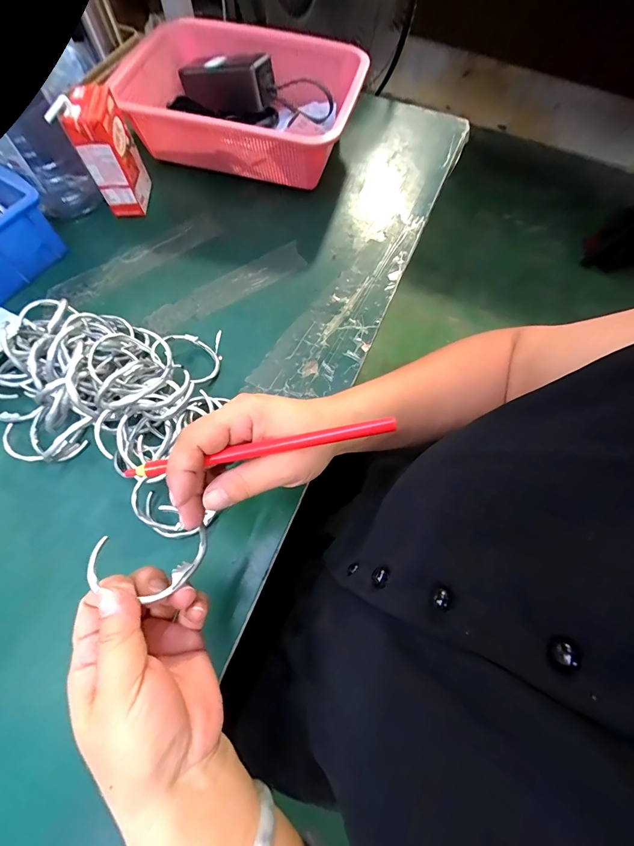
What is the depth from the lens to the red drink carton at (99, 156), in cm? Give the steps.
Opposite edges: (59, 94), (145, 214)
True size across the view ≈ 17.5 cm
Size in pixels = √((145 - 59)² + (214 - 94)²) = 148 px
Focal length ≈ 350 px
Depth = focal length · true size / size in pixels = 350 · 17.5 / 148 = 41.4 cm
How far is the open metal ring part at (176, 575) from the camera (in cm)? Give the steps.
Opposite edges: (86, 569), (204, 556)
True size across the view ≈ 7.2 cm
Size in pixels = √((204 - 86)² + (569 - 556)²) = 119 px
Depth = focal length · true size / size in pixels = 350 · 7.2 / 119 = 21.2 cm
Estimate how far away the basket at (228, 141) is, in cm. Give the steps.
Opposite edges: (111, 73), (346, 122)
True size across the view ≈ 32.3 cm
Size in pixels = √((346 - 111)² + (122 - 73)²) = 240 px
Depth = focal length · true size / size in pixels = 350 · 32.3 / 240 = 47.1 cm
